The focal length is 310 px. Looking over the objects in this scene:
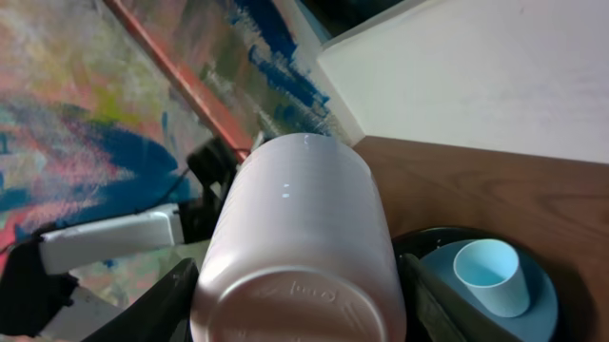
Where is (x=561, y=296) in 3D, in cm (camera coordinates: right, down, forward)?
(33.9, 16.6, 39.8)

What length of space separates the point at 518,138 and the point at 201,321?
0.72 metres

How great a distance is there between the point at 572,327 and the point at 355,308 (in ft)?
1.49

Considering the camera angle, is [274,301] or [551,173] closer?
[274,301]

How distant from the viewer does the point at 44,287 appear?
39.8cm

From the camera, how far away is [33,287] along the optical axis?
390 millimetres

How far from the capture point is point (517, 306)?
390 mm

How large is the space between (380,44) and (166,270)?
986 mm

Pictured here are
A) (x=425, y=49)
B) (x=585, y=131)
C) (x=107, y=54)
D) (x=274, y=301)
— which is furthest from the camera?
(x=107, y=54)

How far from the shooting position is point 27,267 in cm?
38.4

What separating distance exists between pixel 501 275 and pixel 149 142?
38.01 inches

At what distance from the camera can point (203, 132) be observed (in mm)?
1023

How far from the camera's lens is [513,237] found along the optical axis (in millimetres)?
502

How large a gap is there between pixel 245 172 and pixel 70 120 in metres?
1.02

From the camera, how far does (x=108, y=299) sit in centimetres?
101.8

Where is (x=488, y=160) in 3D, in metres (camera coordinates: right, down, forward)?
(0.415, -0.021, 0.681)

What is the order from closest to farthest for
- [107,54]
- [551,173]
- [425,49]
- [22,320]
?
[22,320] < [551,173] < [425,49] < [107,54]

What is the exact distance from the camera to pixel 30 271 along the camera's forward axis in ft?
1.27

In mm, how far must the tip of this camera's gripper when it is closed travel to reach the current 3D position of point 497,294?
390

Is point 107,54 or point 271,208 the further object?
point 107,54

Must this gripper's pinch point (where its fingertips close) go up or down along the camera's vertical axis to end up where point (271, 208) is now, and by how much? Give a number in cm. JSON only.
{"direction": "up", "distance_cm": 2.3}

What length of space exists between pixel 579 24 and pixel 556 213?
0.28 metres

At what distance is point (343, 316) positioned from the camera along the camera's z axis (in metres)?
0.08

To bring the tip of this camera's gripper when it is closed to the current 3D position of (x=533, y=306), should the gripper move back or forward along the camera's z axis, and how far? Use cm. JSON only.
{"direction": "forward", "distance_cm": 29.7}

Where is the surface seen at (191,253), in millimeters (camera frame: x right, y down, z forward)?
(-386, 295, 1081)

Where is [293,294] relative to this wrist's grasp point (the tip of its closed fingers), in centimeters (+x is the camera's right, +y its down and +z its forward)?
(-0.2, -0.4, -1.9)

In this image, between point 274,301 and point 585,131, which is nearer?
point 274,301
